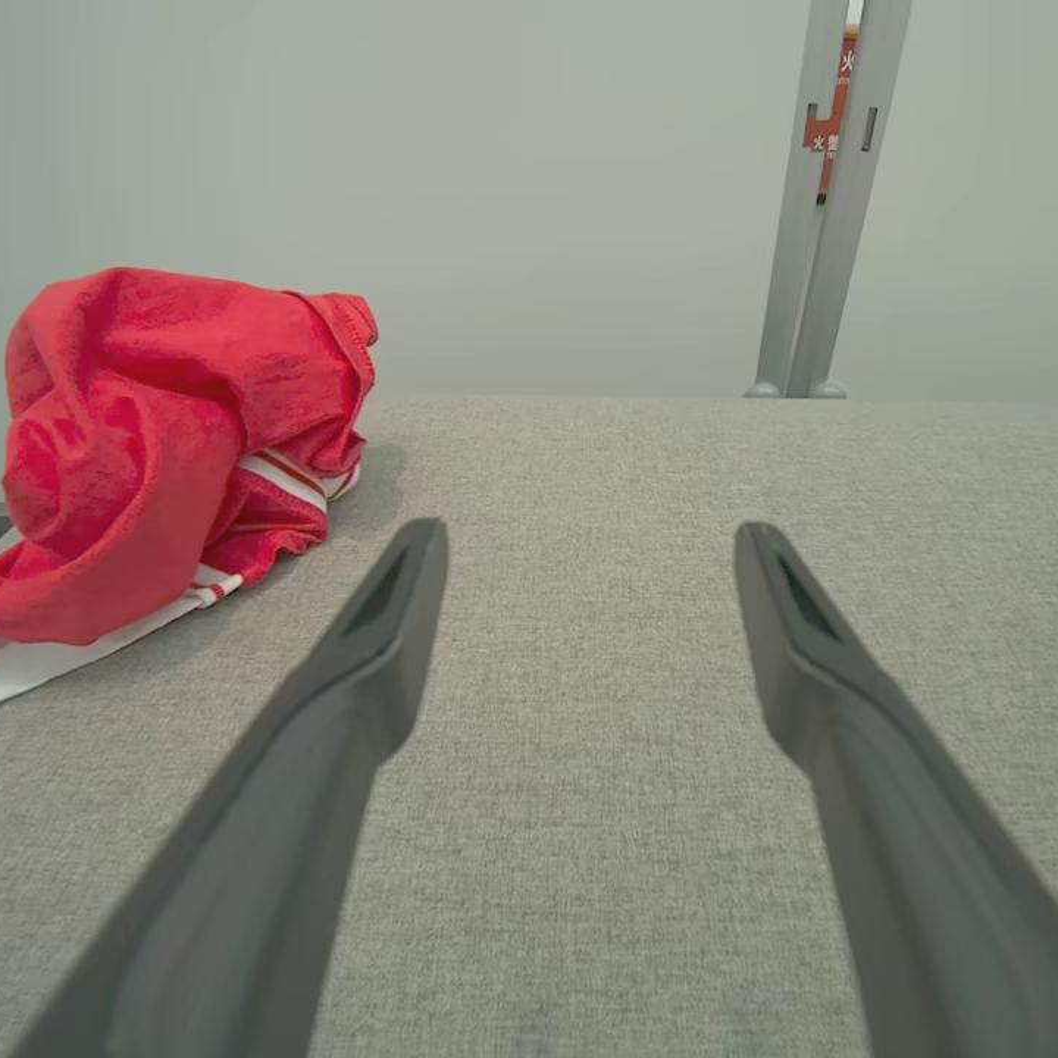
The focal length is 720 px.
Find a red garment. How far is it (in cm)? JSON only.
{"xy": [180, 372], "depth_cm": 26.3}
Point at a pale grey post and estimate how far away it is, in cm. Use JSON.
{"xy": [839, 210], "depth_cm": 65.5}
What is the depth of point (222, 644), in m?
0.269
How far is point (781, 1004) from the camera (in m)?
0.173
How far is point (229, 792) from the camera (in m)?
0.064
